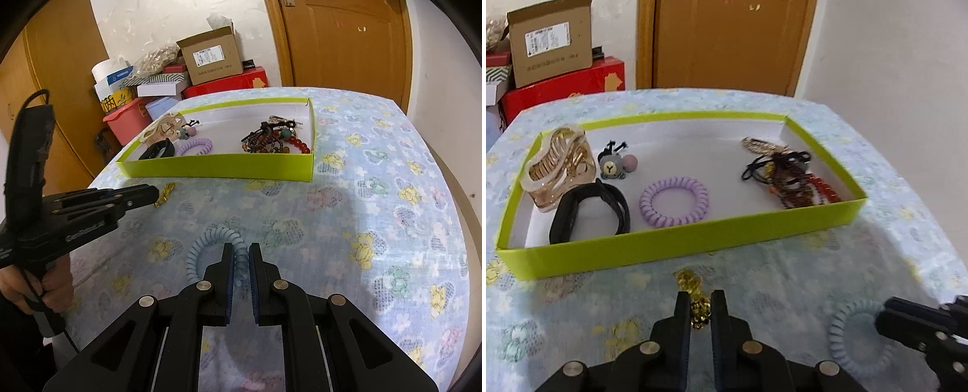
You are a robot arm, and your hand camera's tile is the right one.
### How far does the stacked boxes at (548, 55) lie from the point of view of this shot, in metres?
Roughly 0.494 metres.

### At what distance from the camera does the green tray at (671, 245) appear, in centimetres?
Roughly 14.1 centimetres.

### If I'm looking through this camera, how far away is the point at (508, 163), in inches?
Looks like 7.9 inches.

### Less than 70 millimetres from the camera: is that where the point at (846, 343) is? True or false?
False.

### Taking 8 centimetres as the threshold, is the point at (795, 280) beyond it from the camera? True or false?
True.

